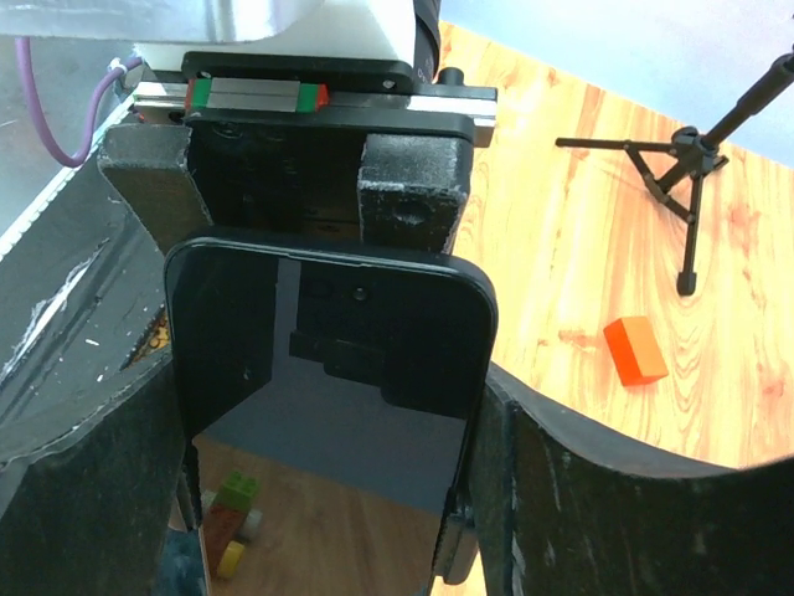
[request] How much is the width of the phone near 331,332? Say it as you would aloud.
[reply] seven centimetres
[request] Please identify which of the stand near 690,148 and the phone near 331,332 is nearest the camera.
[reply] the phone
